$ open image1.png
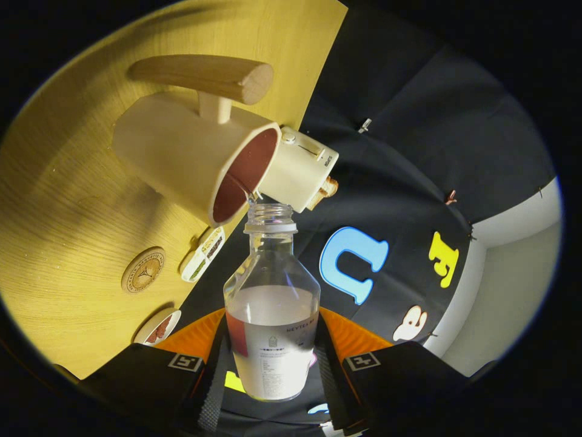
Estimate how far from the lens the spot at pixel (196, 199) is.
8.5 centimetres

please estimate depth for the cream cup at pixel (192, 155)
7.6 centimetres

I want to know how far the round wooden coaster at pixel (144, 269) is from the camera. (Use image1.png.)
19.8 centimetres

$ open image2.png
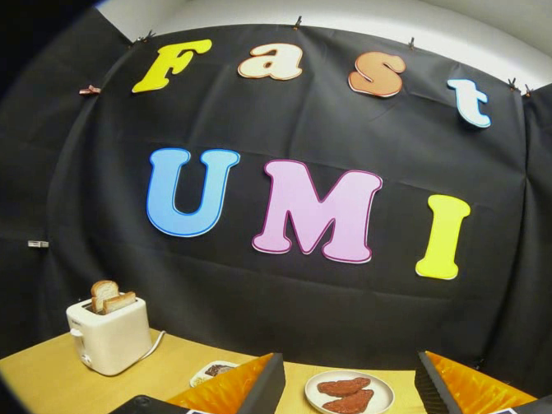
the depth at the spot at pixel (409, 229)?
71.6 centimetres

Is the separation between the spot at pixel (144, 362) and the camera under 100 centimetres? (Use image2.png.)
Yes

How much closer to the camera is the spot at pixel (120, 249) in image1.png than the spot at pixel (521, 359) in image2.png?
30.3 centimetres

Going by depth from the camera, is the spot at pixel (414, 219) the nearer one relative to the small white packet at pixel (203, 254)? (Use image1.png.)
No

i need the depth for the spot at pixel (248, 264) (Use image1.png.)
10.8 centimetres

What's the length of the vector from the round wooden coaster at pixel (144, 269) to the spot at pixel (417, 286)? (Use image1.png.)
112.0 centimetres

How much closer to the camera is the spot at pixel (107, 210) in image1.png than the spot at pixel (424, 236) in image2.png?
59.1 centimetres

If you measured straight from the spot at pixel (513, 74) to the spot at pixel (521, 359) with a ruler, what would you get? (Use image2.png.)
144.9 centimetres

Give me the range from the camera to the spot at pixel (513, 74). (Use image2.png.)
77.0 centimetres

